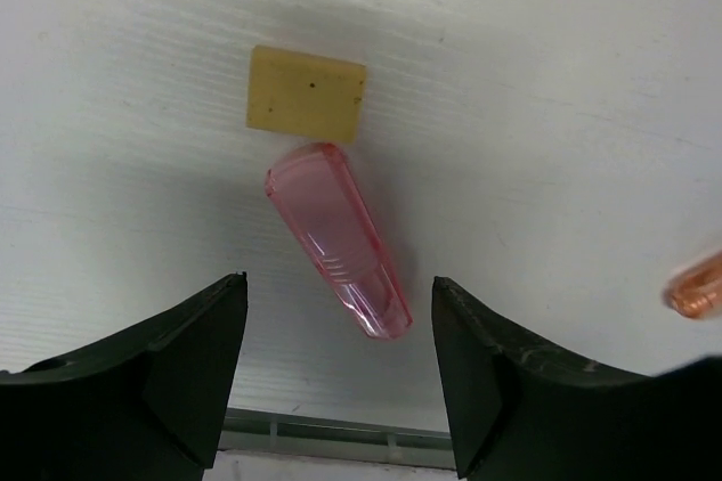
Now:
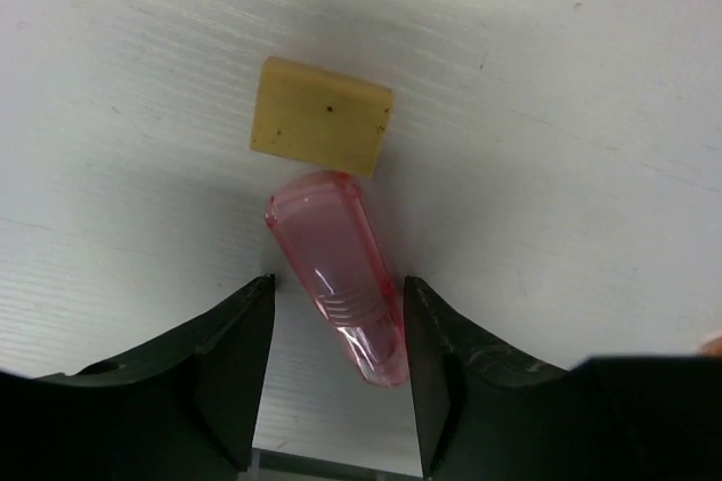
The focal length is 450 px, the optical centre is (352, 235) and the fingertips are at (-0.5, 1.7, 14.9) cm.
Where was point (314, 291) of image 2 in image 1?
[312, 252]
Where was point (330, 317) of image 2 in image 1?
[329, 276]
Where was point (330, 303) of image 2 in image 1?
[327, 262]
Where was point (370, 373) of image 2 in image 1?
[371, 328]
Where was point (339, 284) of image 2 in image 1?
[334, 244]
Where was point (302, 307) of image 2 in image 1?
[301, 272]
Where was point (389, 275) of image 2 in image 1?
[377, 236]
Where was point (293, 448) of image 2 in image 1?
[307, 411]
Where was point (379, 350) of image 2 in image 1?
[376, 303]
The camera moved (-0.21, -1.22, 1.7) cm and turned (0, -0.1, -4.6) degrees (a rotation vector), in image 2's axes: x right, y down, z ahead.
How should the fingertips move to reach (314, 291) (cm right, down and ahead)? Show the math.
In image 1: (312, 252)
Lens distortion: small
With the camera's turn undone = (312, 252) rotated by (0, 0.1, 4.6) degrees = (312, 249)
Shift in y = 249 − 291 = -42 px
Pixels from centre = 249 − 235 = 14 px
Depth = (focal length × move down − pixels from centre × move ahead) / shift = (450 × (-1.22) − 14 × 1.7) / (-42) = (-549 − 23.8) / (-42) = -572.8 / (-42) = 13.6 cm
Right of the camera = (x − centre x) × depth / focal length = (314 − 352) × 13.6 / 450 = -1.1 cm
Down from the camera = (y − centre y) × depth / focal length = (291 − 235) × 13.6 / 450 = 1.7 cm
From the fingertips = (right, down, depth) − fingertips = (-1.1, 1.7, 13.6) − (-0.5, 1.7, 14.9) = (-0.6, 0.0, -1.3) cm
Between the fingers? maybe
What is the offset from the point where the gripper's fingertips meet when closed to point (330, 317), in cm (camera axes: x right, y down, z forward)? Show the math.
In image 1: (329, 276)
Lens distortion: small
With the camera's turn undone = (329, 276) rotated by (0, 0.1, 4.6) degrees = (327, 274)
Shift in y = 274 − 317 = -43 px
Pixels from centre = 274 − 235 = 39 px
Depth = (focal length × move down − pixels from centre × move ahead) / shift = (450 × (-1.22) − 39 × 1.7) / (-43) = (-549 − 66.3) / (-43) = -615.3 / (-43) = 14.3 cm
Right of the camera = (x − centre x) × depth / focal length = (330 − 352) × 14.3 / 450 = -0.7 cm
Down from the camera = (y − centre y) × depth / focal length = (317 − 235) × 14.3 / 450 = 2.6 cm
From the fingertips = (right, down, depth) − fingertips = (-0.7, 2.6, 14.3) − (-0.5, 1.7, 14.9) = (-0.2, 0.9, -0.6) cm
Between the fingers? yes
